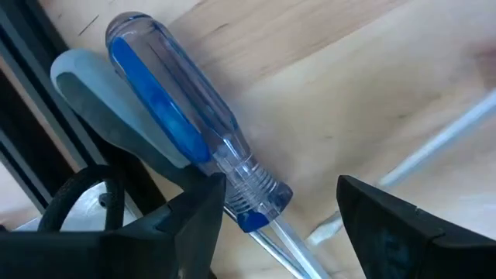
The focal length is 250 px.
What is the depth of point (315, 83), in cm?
10.5
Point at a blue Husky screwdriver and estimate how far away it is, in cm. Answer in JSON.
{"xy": [176, 93], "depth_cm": 9.9}
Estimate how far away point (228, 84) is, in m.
0.115
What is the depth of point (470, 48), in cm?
8.8
